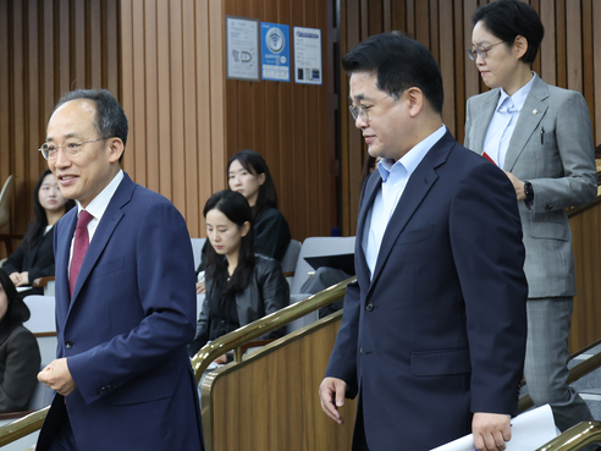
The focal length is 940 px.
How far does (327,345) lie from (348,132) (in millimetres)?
4762

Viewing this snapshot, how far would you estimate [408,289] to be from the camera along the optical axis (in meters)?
1.81

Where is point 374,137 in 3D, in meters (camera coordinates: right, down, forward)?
(0.15, -0.18, 1.89)

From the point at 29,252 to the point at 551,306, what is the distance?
15.4 feet

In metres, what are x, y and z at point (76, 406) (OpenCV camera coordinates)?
(-0.49, 0.40, 2.07)

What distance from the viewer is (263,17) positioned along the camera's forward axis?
6.22 metres

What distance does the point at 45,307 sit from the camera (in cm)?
523

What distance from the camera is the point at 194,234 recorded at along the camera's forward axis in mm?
6319

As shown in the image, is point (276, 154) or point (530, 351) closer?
point (530, 351)

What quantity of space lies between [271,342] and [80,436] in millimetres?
1247

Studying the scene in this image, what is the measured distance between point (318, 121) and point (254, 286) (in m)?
2.60

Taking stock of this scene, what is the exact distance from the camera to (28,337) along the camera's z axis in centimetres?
391

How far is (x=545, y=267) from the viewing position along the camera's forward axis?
2.73 m

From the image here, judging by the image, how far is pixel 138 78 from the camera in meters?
6.48

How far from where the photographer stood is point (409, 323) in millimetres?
1803

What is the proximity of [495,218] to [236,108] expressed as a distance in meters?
4.47

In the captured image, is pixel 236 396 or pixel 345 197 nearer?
pixel 236 396

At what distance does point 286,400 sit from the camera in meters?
3.24

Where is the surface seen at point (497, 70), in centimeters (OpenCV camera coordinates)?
(59, -47, 279)

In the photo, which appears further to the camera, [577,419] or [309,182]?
[309,182]

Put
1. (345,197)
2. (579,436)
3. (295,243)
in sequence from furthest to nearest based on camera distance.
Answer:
(345,197) > (295,243) > (579,436)

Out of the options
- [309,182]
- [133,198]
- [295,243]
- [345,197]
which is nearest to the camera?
[133,198]

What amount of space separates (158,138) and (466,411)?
490 centimetres
